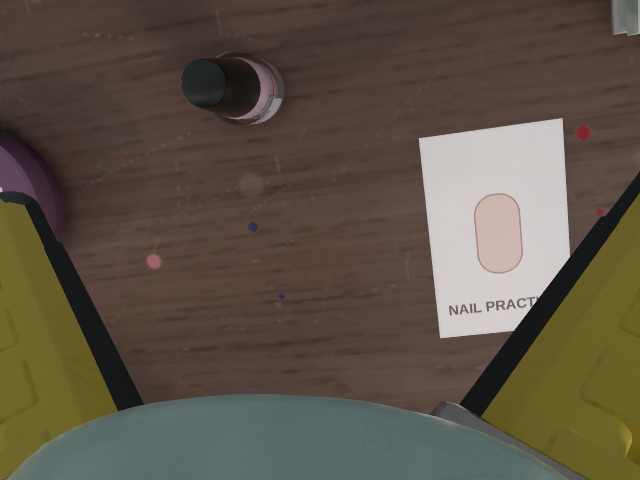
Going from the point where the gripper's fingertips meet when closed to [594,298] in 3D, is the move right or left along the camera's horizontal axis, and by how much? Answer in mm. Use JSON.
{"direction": "right", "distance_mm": 34}

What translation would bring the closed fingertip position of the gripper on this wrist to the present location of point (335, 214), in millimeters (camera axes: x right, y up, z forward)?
(5, 10, 119)

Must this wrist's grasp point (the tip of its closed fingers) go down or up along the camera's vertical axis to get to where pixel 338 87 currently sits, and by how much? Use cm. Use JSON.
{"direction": "up", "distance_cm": 5.9}

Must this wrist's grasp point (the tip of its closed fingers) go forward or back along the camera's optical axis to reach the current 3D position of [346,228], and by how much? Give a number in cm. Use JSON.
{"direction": "forward", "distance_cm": 12.0}

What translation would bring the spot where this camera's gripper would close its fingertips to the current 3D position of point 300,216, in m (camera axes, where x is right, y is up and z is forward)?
(-0.010, 0.009, 0.120)

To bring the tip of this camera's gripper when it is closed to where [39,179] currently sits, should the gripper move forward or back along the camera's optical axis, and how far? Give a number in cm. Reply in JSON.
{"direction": "forward", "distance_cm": 10.8}

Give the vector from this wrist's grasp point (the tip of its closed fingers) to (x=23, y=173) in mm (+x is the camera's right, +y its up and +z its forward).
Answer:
(-116, 24, 101)

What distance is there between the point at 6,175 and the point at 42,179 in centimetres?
1.3

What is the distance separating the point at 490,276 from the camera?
0.775ft

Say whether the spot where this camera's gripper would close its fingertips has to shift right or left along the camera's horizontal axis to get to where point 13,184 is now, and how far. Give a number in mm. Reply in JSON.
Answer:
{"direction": "left", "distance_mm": 120}

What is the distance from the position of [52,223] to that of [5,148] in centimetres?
3.3

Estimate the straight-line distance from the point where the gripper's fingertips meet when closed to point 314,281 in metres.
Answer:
0.127

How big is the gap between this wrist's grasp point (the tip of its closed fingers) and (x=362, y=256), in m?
0.123

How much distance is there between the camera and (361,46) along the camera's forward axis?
0.726 feet

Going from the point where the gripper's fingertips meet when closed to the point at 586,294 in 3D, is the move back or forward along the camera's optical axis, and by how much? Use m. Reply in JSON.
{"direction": "back", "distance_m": 0.042}

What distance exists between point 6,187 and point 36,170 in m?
0.013

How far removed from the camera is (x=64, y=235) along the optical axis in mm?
249

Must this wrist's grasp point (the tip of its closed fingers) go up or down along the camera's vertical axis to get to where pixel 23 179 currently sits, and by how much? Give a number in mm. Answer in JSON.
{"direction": "up", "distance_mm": 22}

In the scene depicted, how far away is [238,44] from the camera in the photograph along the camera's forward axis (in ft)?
0.739

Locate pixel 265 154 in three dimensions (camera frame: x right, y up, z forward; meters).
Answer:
(-0.022, 0.035, 0.234)
